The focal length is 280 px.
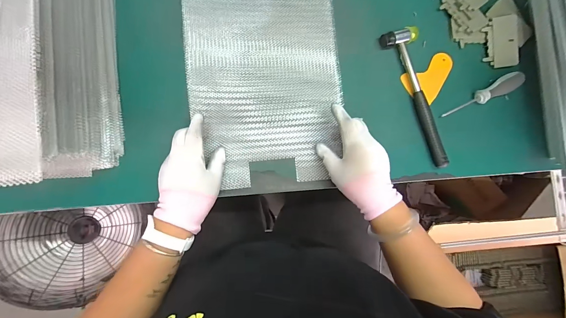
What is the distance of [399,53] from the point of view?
0.478 meters

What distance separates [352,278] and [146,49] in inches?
18.75

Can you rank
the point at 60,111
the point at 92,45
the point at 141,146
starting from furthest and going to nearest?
the point at 141,146 → the point at 92,45 → the point at 60,111

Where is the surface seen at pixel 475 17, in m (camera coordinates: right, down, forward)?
(0.336, -0.247, 0.483)

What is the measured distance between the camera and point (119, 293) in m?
0.348

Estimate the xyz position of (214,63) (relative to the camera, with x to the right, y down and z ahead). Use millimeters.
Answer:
(-110, -153, 442)

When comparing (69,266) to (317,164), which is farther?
(69,266)

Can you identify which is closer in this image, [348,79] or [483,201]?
[348,79]

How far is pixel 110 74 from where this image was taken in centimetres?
42.6

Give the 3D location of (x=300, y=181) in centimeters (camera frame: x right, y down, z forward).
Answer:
(2.8, 3.7, 45.4)

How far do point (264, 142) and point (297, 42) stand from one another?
0.592 feet

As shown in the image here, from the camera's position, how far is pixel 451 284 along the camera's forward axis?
374mm

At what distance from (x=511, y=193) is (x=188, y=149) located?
1.205 metres

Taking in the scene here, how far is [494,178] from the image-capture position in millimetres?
1043

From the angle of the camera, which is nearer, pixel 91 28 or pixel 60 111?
pixel 60 111

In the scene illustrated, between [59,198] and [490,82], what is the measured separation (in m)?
0.729

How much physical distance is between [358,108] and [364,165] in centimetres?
17.5

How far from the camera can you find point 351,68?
0.521m

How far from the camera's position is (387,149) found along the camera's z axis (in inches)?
20.53

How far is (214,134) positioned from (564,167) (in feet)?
1.784

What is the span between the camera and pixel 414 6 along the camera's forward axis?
49.2 cm

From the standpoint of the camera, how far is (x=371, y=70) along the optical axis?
505 millimetres

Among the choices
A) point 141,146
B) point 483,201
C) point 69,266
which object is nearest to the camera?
point 141,146
